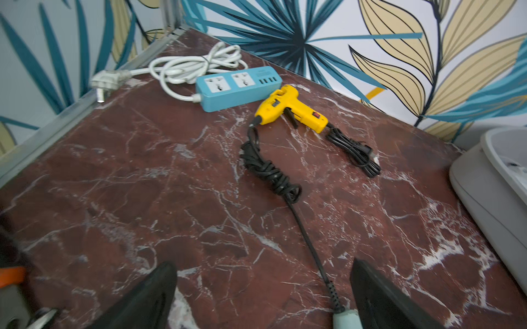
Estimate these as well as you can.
[request] If I wanted my jaws lined up with the yellow glue gun at (282, 102), how far would I slide sideways?
[reply] Should be 3.6 cm to the right.
[request] If I wanted my jaws lined up with the blue power strip at (227, 89), how far would I slide sideways?
[reply] Should be 5.9 cm to the left.
[request] Need the vertical delta between the gripper's pointing axis and the blue power strip at (227, 89) in gripper coordinates.
[reply] A correction of 5.2 cm up.
[request] What forward distance along the gripper's pointing direction separates the fingertips from the blue power strip at (227, 89)?
[reply] Something like 26.7 cm.
[request] I'm the arm. In my wrist camera, how far is the yellow glue gun at (282, 102) above or below where I'm pointing?
[reply] Move 3.0 cm up.
